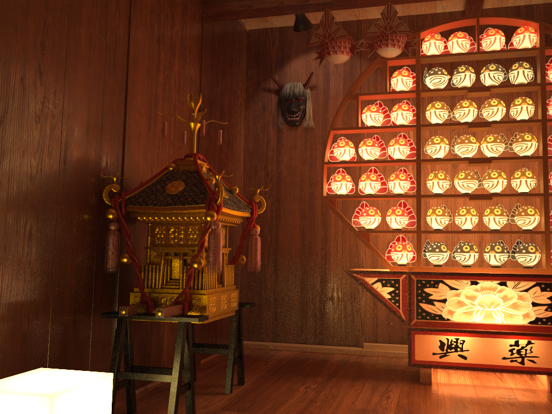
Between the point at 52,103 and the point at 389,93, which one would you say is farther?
the point at 389,93

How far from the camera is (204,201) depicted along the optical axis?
2.30 meters

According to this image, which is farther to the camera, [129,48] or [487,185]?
[487,185]

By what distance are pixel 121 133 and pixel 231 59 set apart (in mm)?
1586

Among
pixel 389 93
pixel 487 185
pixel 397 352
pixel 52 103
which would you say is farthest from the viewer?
pixel 397 352

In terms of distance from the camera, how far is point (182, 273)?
7.80 ft

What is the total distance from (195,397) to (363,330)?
1.55 meters

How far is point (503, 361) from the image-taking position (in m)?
2.76

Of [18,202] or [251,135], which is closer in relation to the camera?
[18,202]

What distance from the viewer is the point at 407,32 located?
9.57ft

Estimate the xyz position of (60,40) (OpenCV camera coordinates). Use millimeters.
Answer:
(-877, -680, 2174)

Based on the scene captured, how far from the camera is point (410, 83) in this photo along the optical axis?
3.21m

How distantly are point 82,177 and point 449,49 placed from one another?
2286 mm

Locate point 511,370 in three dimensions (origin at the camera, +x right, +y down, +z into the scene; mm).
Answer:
(1297, 899, 2749)

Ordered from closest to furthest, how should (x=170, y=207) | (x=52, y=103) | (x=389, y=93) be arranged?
(x=52, y=103), (x=170, y=207), (x=389, y=93)

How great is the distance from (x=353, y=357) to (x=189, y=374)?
1.64m

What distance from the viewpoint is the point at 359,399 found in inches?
99.5

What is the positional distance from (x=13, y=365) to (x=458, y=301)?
7.18 feet

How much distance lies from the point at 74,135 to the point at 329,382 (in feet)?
5.99

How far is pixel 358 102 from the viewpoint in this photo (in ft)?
10.7

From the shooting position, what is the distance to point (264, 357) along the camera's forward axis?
3565 millimetres

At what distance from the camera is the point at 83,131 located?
2.31m

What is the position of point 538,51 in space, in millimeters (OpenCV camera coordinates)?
(1584, -938, 2989)
